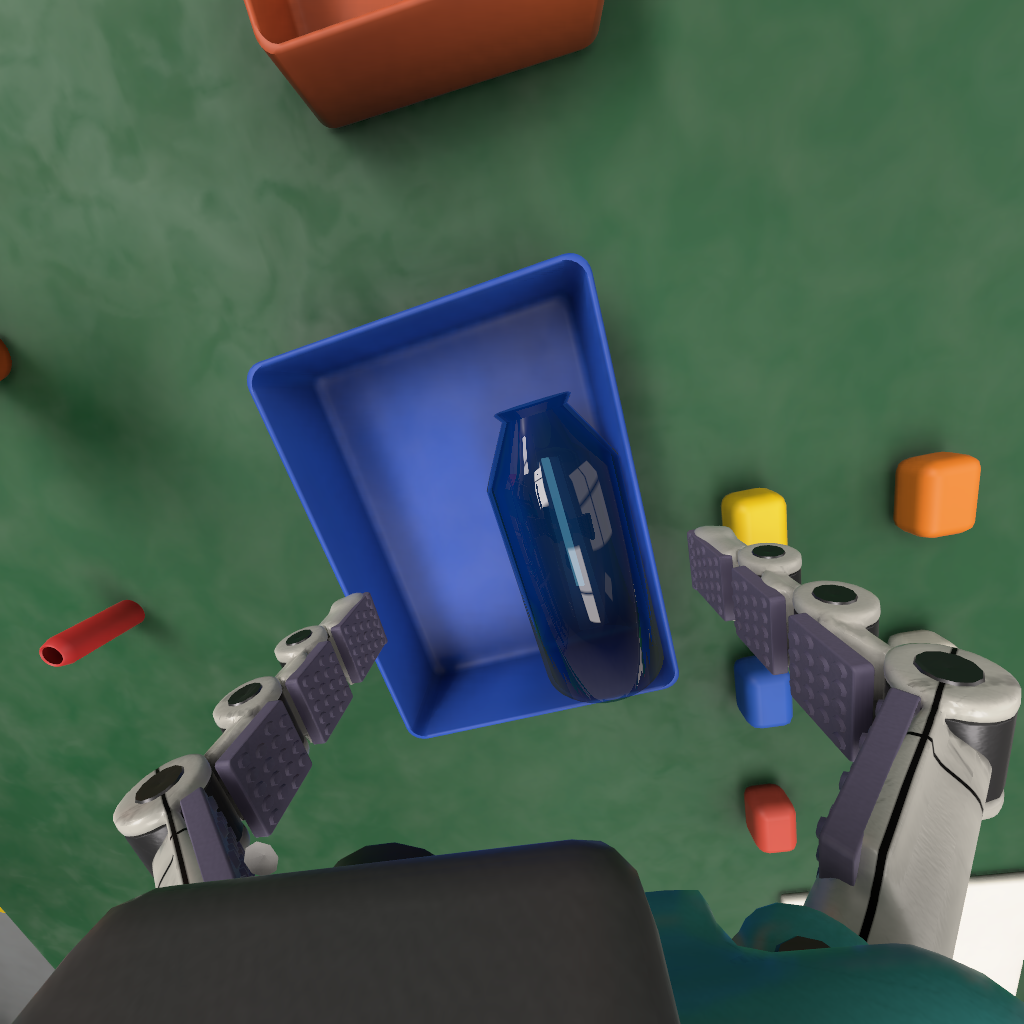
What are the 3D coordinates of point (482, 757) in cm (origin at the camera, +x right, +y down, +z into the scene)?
(-2.3, 19.5, 31.6)

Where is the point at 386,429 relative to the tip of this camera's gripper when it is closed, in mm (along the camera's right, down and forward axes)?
(-81, -78, 92)

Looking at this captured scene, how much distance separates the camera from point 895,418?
9.01 inches

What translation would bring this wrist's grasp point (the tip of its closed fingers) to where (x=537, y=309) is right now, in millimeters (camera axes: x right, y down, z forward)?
(8, -139, 69)

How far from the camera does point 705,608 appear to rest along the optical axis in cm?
26.9

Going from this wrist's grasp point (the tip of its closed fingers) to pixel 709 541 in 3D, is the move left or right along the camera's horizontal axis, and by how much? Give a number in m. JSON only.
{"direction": "right", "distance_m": 0.056}

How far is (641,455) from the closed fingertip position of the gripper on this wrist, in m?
0.134

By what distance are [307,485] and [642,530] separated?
0.168 m

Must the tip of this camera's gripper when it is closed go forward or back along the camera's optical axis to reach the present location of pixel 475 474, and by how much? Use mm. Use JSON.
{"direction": "forward", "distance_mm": 98}

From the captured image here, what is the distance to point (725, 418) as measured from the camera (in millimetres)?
233

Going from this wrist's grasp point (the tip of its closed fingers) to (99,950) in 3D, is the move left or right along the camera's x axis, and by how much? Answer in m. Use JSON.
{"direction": "left", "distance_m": 0.027}

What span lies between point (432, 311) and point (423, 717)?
9.02 inches

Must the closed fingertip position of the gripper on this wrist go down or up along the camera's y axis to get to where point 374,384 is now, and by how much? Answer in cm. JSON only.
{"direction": "up", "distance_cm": 10.3}

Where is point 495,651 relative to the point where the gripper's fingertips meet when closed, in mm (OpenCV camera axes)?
(-18, 71, 135)

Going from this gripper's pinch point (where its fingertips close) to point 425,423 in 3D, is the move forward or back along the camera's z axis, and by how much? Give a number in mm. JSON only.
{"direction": "forward", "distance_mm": 90}

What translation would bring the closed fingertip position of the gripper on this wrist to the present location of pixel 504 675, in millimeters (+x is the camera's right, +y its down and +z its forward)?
(-11, 81, 118)

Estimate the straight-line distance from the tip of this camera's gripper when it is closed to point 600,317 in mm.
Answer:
115

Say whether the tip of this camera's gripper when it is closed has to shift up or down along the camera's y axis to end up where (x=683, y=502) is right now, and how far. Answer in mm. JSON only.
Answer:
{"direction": "up", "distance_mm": 34}

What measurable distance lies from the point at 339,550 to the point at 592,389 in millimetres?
164

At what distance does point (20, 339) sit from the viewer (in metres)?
0.237
